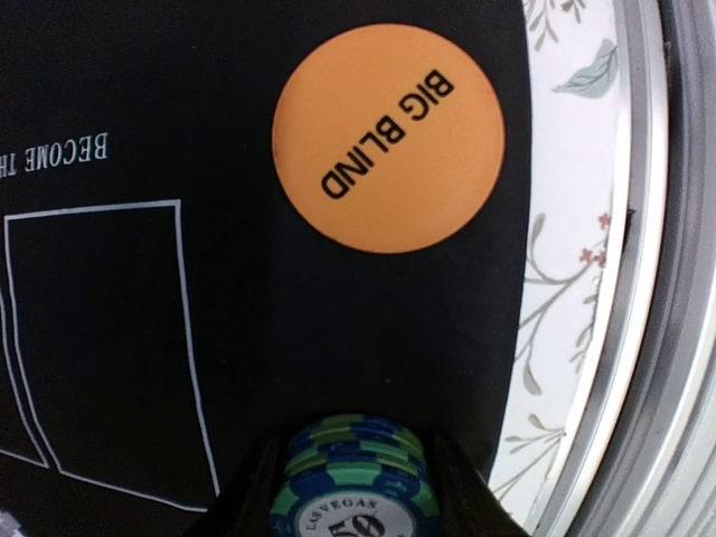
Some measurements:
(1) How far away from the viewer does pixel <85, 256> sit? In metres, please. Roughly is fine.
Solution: 0.09
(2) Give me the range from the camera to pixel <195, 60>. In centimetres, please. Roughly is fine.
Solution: 8
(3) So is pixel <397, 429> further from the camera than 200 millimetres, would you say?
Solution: No.
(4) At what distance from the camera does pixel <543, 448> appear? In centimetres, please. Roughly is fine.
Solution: 9
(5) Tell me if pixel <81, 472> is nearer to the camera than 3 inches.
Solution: No.
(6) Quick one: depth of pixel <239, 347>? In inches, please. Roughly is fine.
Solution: 3
